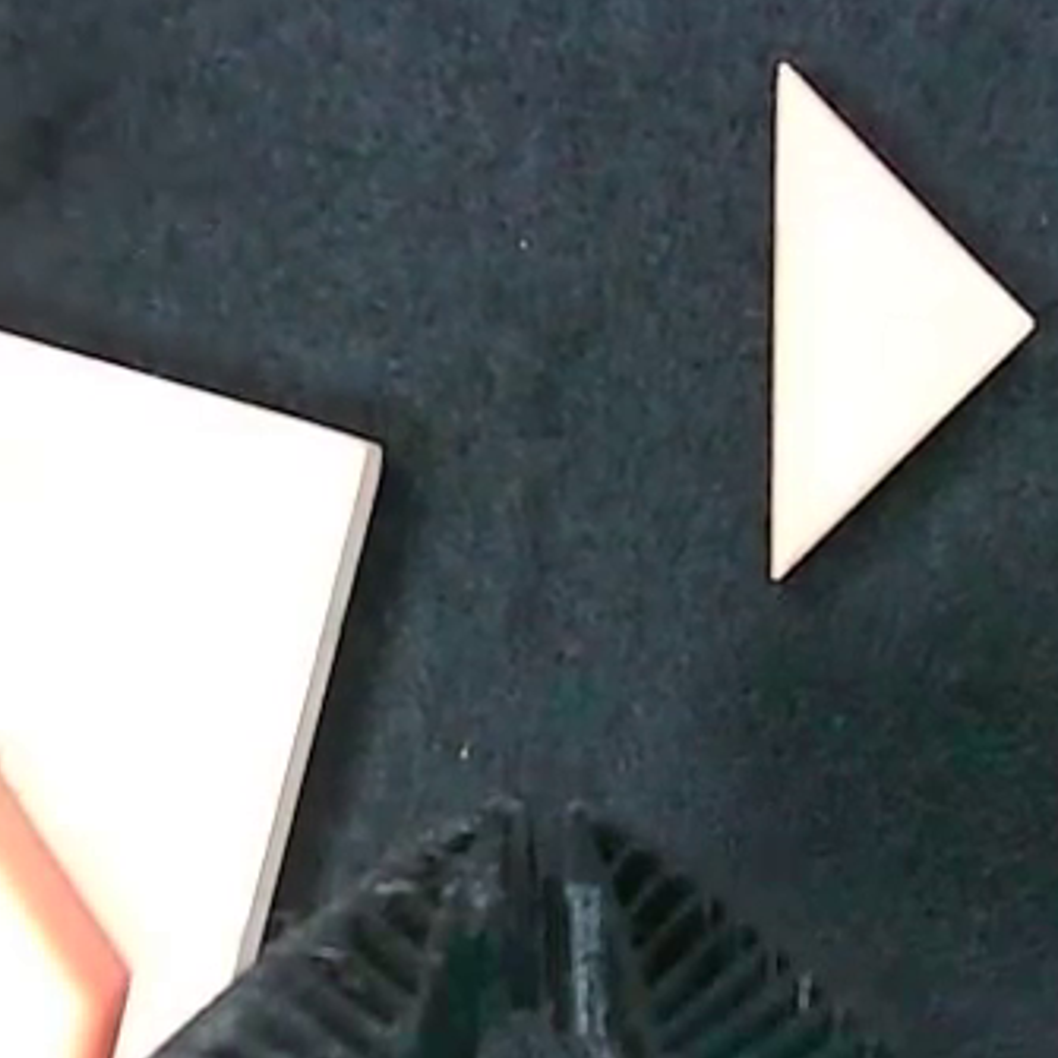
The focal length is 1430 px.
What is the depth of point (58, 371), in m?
0.14
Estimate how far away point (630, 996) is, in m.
0.11
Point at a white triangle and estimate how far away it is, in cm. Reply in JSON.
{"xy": [876, 317], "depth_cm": 13.7}
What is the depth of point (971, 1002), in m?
0.15
